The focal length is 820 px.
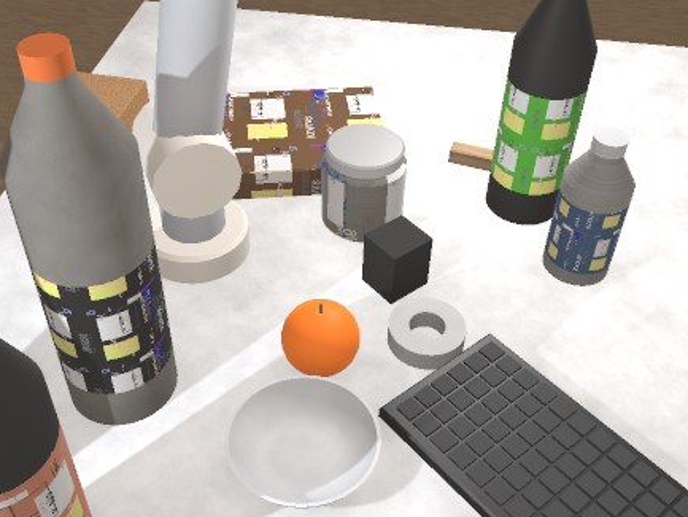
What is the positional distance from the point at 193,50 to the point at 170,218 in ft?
0.572

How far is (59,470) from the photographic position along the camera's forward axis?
0.473 metres

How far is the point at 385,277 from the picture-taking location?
2.453 ft

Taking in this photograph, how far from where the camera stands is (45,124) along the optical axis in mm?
485

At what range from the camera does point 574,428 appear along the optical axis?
64.4 cm

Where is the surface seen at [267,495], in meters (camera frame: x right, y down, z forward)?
(-0.055, 0.170, 0.592)

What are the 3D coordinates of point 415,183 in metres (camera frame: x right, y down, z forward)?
(0.078, -0.082, 0.896)

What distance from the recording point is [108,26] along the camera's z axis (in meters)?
2.749

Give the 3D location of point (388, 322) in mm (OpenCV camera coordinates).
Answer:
(40, 57, 744)

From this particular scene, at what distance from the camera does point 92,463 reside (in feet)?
2.062

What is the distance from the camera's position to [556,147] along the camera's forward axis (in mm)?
785

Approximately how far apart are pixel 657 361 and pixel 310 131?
1.407ft

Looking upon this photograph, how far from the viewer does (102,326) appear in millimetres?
578

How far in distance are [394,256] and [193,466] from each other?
0.246 metres

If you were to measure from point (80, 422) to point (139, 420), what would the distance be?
47mm

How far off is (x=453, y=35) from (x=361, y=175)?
0.473 m

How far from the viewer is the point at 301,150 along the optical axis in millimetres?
877
